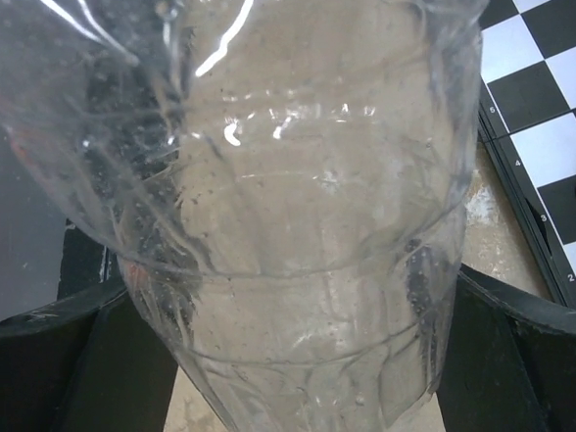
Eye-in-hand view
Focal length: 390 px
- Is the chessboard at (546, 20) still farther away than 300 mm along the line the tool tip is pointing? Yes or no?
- No
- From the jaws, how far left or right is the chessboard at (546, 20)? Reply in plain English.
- With respect to the gripper tips, the lateral displacement of the chessboard at (546, 20) is 151 mm right.
